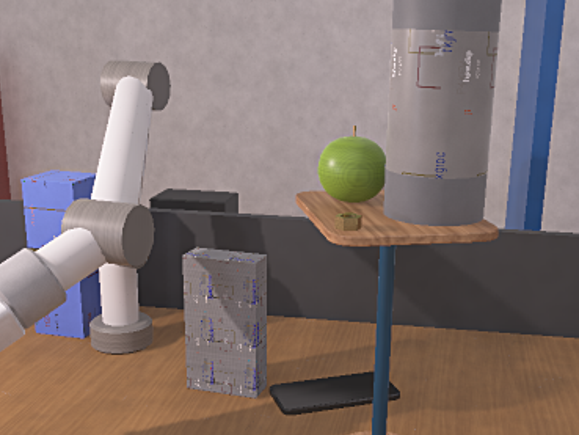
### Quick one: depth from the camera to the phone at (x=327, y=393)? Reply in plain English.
About 90.3 cm.

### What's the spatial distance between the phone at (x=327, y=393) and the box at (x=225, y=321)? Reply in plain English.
About 14.4 cm, straight-line.

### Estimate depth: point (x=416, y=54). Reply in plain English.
63.1 cm or so.

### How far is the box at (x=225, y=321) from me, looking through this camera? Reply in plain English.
Looks like 89.8 cm.

